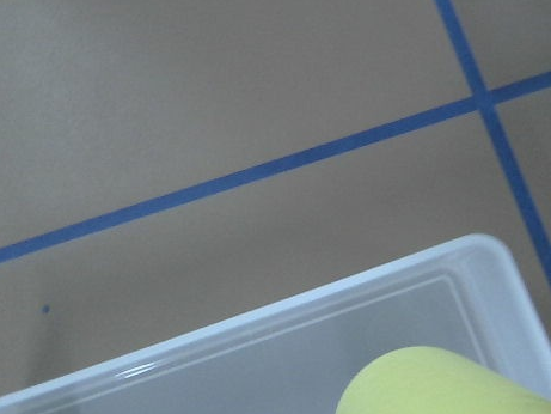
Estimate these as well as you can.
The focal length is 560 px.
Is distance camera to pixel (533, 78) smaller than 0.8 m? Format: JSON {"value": true}
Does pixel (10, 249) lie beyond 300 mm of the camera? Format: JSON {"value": true}
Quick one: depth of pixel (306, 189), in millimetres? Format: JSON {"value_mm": 340}
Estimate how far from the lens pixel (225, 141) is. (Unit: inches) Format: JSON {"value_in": 13.9}
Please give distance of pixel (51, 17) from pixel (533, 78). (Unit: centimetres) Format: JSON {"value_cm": 31.7}
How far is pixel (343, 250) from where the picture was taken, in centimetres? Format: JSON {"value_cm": 33.2}
